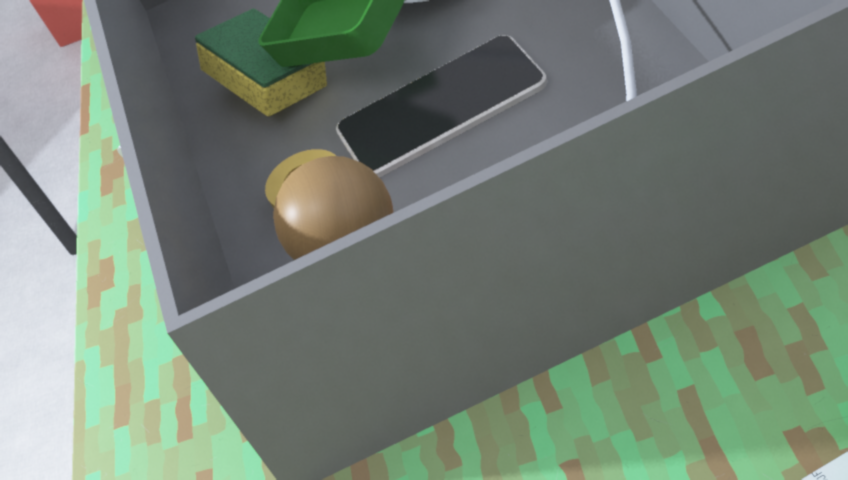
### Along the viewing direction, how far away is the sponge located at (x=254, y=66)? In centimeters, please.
I'd say 96.1 cm.

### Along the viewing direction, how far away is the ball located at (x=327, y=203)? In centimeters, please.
I'd say 69.0 cm.

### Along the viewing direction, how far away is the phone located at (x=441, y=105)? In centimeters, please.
I'd say 92.5 cm.

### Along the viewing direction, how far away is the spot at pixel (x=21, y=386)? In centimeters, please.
I'd say 182.8 cm.

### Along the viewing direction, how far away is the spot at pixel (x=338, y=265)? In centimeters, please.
I'd say 63.2 cm.

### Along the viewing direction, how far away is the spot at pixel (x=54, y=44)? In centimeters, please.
I'd say 245.2 cm.

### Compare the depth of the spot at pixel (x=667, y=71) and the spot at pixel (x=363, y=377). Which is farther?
The spot at pixel (x=667, y=71), by depth.

